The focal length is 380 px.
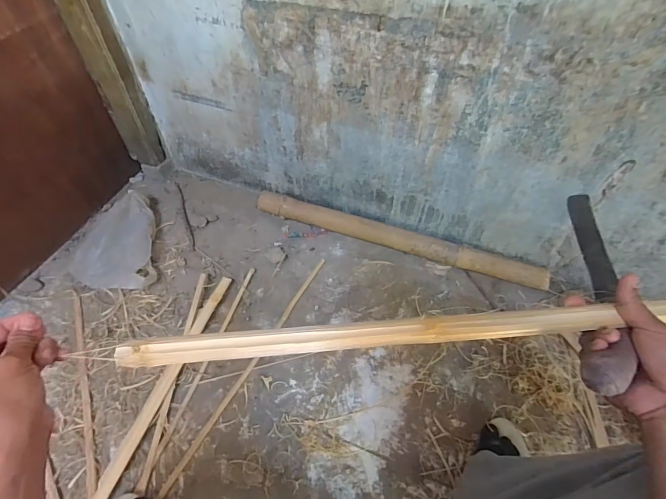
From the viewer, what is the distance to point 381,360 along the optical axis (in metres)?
0.895

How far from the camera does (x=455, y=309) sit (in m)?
0.973

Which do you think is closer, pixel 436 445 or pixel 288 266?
pixel 436 445

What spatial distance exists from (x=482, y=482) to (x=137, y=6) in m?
1.271

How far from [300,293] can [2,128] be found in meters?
0.803

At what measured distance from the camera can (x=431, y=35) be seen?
0.716m

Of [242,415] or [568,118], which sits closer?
[568,118]

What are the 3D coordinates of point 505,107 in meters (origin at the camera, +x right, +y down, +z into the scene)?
(0.348, -0.287, 0.760)

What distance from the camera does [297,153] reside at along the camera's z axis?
1052 mm

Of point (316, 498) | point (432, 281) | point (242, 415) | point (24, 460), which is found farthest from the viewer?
point (432, 281)

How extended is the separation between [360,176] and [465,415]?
2.085ft

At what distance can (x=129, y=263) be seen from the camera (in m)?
0.985

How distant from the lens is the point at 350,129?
94.0 cm

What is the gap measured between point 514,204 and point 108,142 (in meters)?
1.161

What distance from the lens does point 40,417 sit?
33.1 cm

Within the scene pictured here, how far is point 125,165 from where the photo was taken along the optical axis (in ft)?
3.984

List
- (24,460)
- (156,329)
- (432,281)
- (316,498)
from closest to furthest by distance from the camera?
(24,460)
(316,498)
(156,329)
(432,281)

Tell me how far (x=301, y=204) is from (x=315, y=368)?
1.569ft

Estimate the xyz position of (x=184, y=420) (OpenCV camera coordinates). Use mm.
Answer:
(-318, 368, 808)

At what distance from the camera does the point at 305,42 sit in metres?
0.816

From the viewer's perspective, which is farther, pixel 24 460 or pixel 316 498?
pixel 316 498

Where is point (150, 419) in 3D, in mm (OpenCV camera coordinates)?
(-389, 362, 801)

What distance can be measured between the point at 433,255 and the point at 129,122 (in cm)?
96.0
